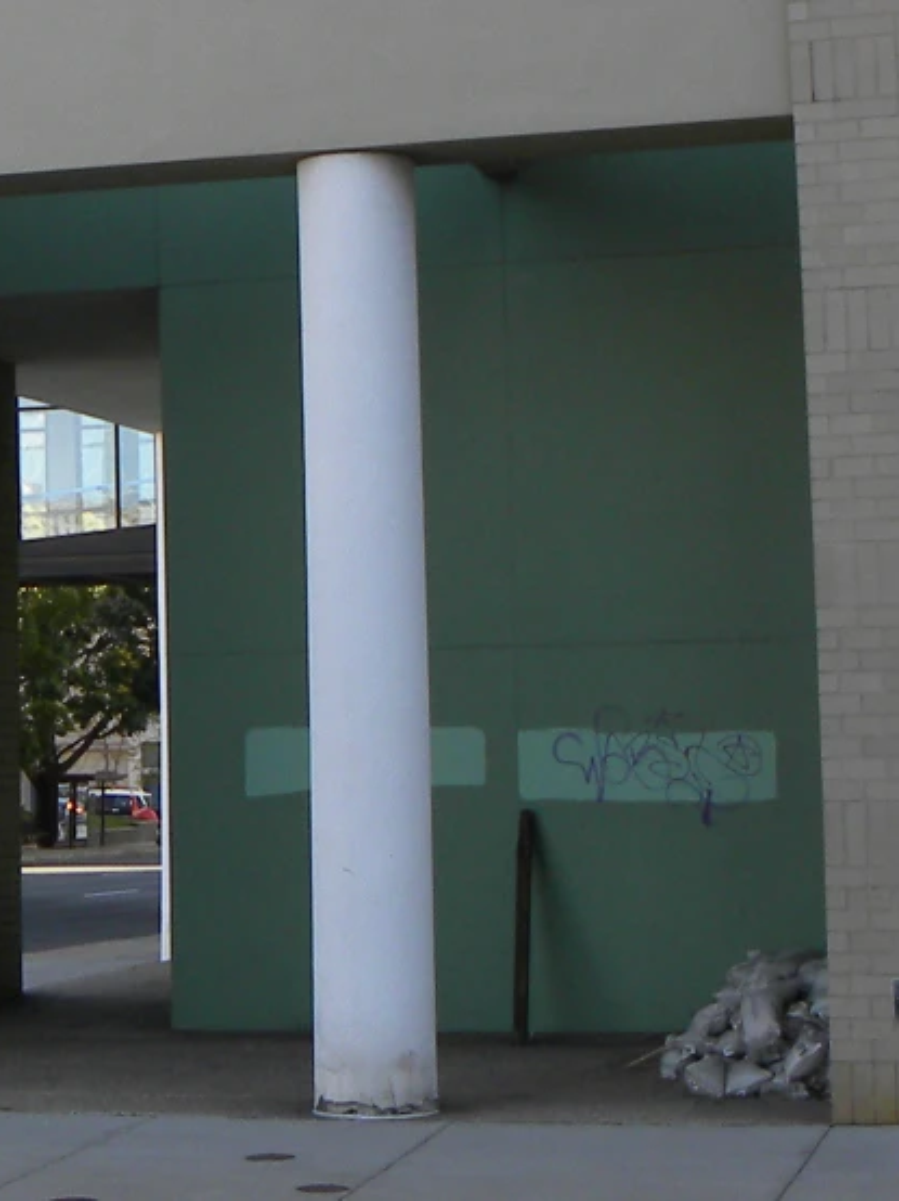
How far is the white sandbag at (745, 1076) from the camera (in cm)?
1198.4
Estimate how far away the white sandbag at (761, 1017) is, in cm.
1225.0
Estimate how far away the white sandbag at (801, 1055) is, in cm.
1189.1
